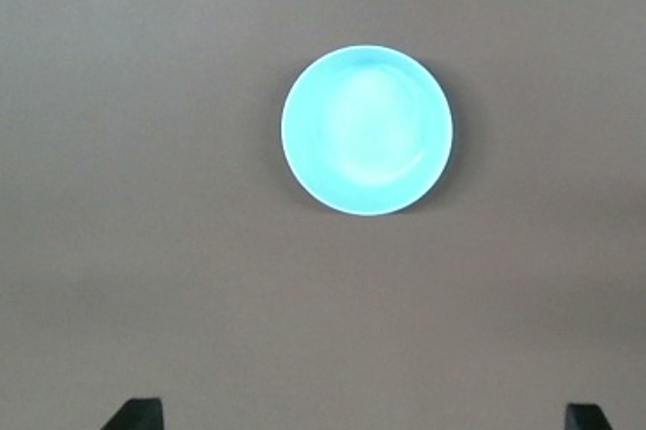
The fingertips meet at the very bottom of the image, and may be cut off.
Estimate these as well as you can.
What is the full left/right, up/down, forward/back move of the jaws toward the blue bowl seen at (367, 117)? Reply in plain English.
2.3 cm left, 5.7 cm up and 35.9 cm forward, relative to the hand.

